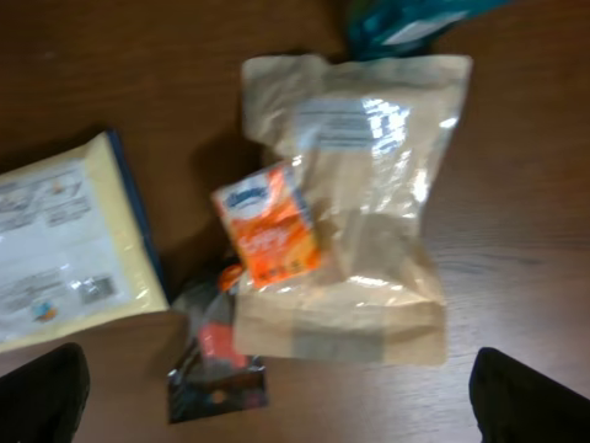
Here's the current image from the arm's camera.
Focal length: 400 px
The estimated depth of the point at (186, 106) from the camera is 28.3 cm.
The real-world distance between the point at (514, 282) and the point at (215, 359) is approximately 24.9 cm.
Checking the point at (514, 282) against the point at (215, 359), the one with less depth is the point at (215, 359).
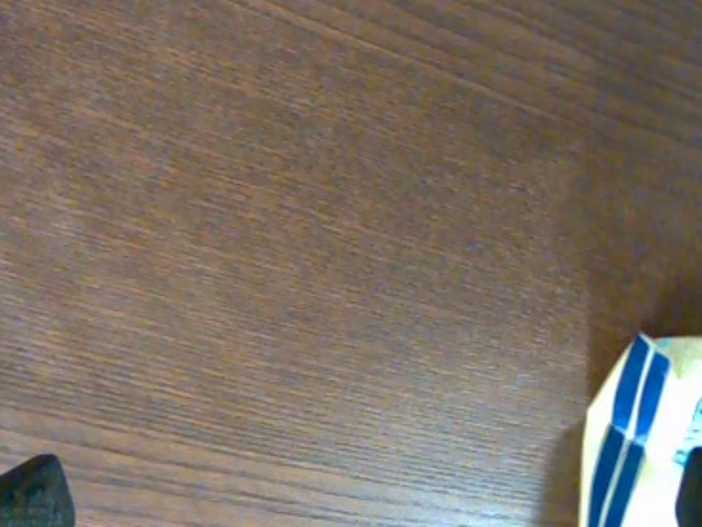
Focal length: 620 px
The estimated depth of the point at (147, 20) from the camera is 18.8 cm.
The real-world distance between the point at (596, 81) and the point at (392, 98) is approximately 6.7 cm.
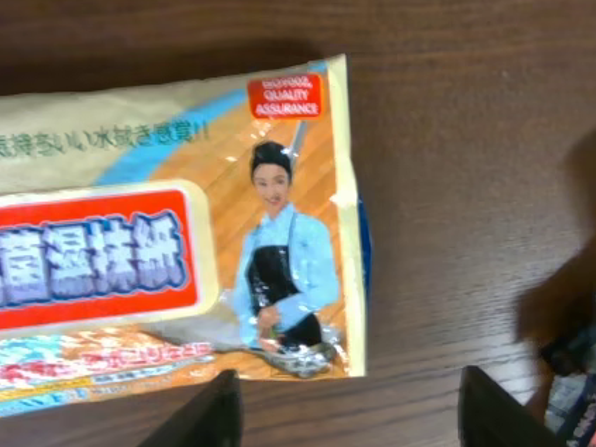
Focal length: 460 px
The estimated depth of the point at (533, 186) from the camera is 22.1 cm.
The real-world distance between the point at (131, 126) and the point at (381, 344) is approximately 14.7 cm.
